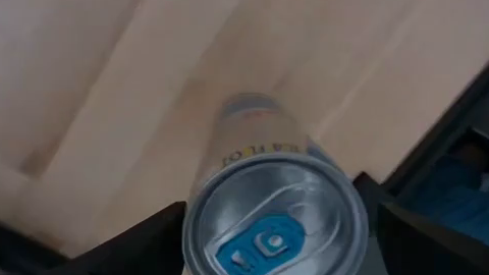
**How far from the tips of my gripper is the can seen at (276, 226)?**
Something like 15 millimetres.

